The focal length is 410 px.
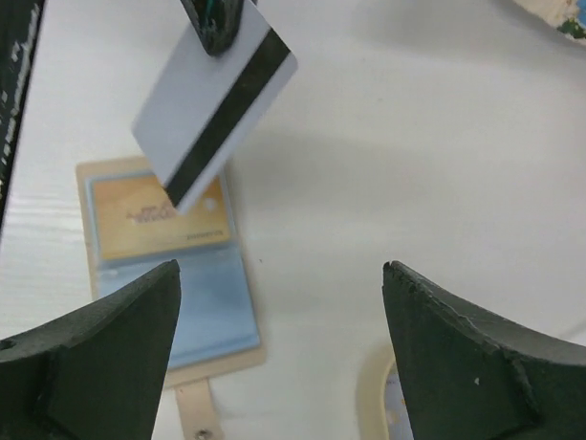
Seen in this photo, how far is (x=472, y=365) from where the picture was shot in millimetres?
78

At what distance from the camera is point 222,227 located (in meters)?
0.292

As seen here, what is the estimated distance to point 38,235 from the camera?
0.267 meters

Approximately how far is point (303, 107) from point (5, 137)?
222 millimetres

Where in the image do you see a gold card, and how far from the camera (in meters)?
(159, 215), 0.282 meters

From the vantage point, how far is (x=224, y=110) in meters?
0.155

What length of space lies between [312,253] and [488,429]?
24.3 cm

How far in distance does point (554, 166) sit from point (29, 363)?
1.517 ft

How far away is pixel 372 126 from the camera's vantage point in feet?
1.192

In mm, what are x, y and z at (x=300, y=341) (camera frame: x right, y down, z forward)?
(5, 86, 293)

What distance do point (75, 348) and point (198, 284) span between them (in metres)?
0.205

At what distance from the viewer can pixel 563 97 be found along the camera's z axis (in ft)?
1.444

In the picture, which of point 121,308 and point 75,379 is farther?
point 121,308

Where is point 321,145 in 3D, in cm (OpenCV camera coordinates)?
(2.4, -6.1, 34.4)

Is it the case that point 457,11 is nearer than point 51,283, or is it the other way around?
point 51,283

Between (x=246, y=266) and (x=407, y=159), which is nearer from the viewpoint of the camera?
(x=246, y=266)

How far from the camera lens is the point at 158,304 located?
0.120 meters

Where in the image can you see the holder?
(187,307)

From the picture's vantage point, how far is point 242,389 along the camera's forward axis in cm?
27.3
